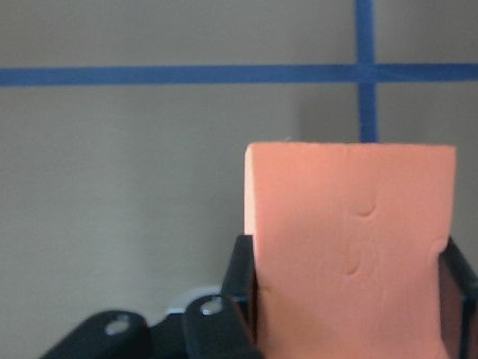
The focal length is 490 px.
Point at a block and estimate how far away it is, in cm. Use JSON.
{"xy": [348, 220], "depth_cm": 13.6}
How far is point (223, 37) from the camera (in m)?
0.253
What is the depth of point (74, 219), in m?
0.263
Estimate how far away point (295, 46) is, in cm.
25.3
